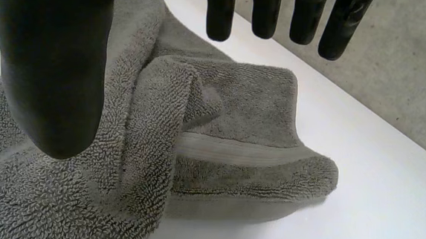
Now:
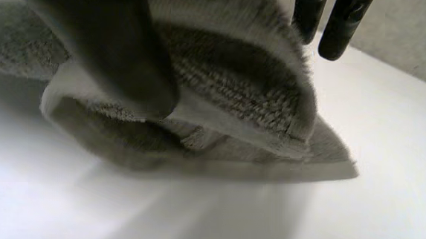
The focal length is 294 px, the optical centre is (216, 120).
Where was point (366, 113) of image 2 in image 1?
[341, 160]
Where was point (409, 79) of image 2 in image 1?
[389, 129]
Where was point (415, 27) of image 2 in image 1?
[401, 81]
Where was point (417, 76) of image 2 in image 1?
[397, 127]
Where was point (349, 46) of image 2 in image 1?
[338, 87]
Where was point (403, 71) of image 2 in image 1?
[385, 120]
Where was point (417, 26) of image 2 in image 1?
[404, 80]
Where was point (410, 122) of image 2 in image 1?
[381, 175]
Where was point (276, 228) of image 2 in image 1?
out of view
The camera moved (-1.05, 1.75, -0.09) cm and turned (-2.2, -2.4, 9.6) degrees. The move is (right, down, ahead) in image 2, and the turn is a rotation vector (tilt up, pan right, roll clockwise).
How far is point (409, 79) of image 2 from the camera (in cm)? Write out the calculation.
Same point in image 1: (389, 129)
Lens distortion: small
Corrected for the turn = (389, 129) rotated by (2.2, 2.4, -9.6) degrees = (404, 87)
Shift in y = 87 - 79 = 8 px, too small to triangulate
Depth by eye ~ 58.0 cm
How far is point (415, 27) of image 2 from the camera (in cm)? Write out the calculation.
Same point in image 1: (401, 81)
Lens distortion: small
Corrected for the turn = (401, 81) rotated by (2.2, 2.4, -9.6) degrees = (410, 36)
Shift in y = 36 - 27 = 9 px, too small to triangulate
Depth by eye ~ 57.6 cm
